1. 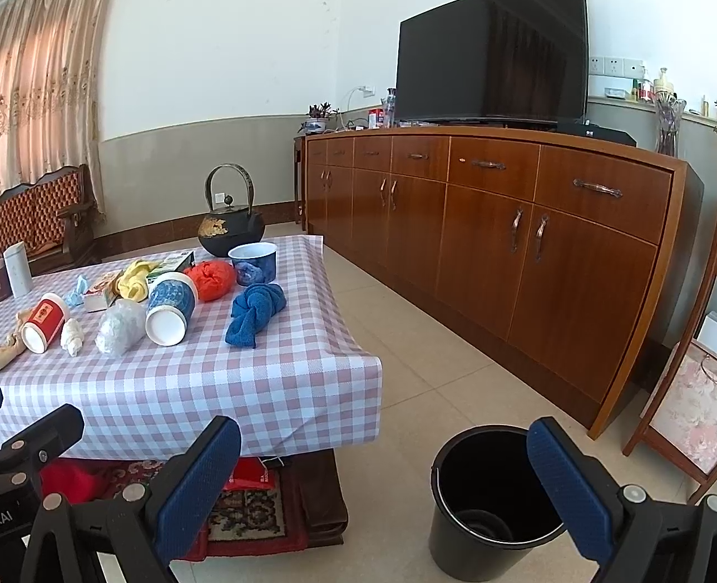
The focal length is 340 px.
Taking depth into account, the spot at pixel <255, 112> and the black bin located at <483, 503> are 116.6 inches apart.
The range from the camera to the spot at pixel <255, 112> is 98.4 inches.
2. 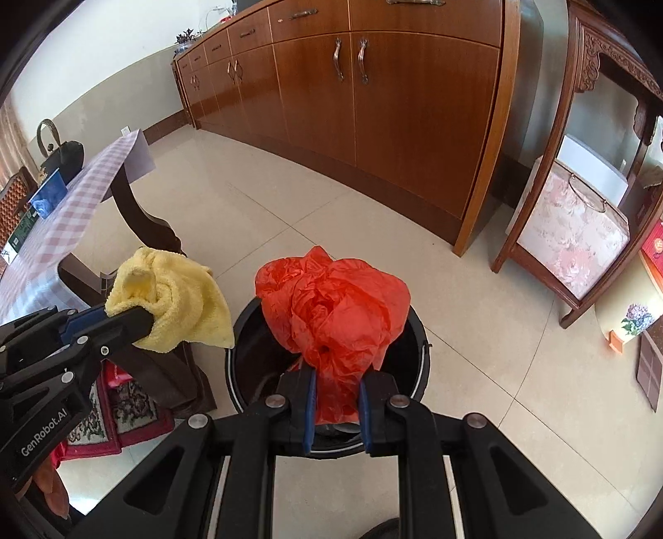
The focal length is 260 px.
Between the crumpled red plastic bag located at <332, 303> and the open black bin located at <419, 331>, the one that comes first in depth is the crumpled red plastic bag.
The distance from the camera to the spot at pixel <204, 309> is 5.8 inches.
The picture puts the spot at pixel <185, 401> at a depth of 14.0 inches.
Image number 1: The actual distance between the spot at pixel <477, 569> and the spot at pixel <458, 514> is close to 7.3 inches.
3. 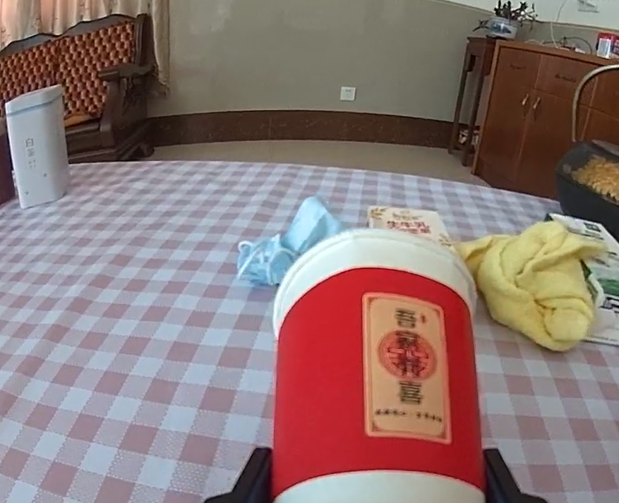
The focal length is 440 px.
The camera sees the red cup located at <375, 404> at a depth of 3.4 inches.
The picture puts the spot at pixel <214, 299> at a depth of 10.0 inches.
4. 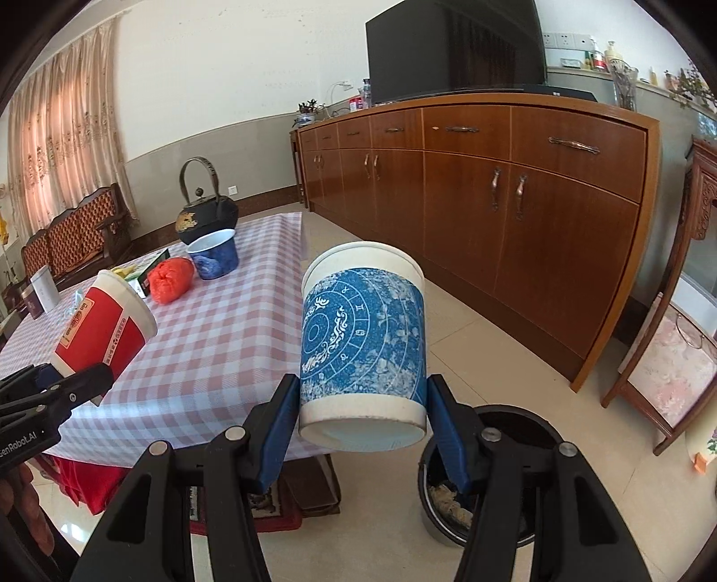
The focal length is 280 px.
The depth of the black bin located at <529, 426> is 14.2 inches.
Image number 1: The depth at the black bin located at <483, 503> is 22.4 inches.
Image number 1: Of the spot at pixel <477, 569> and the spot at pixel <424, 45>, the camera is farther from the spot at pixel <424, 45>.
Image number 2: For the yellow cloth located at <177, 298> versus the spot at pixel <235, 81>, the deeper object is the spot at pixel <235, 81>.
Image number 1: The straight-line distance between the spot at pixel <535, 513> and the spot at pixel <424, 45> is 77.4 inches.
